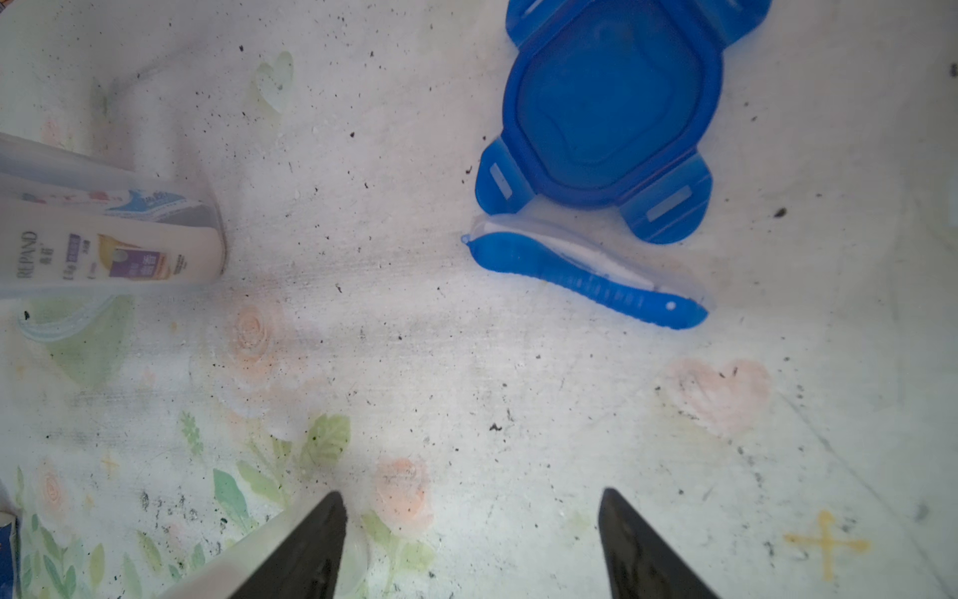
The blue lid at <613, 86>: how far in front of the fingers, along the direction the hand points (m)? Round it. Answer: about 0.11 m
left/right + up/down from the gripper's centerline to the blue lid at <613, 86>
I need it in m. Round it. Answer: right 0.06 m, up 0.10 m
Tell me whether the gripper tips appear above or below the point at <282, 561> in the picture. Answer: above
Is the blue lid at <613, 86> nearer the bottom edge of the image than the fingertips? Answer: no
